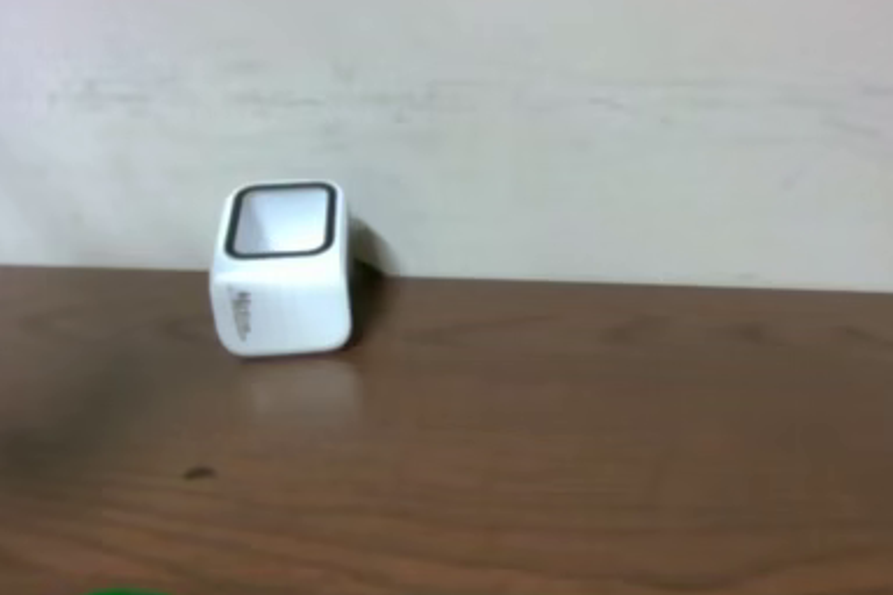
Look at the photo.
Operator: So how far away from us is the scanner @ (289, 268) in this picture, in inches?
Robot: 19.0
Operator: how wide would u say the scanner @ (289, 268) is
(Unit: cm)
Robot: 8.6
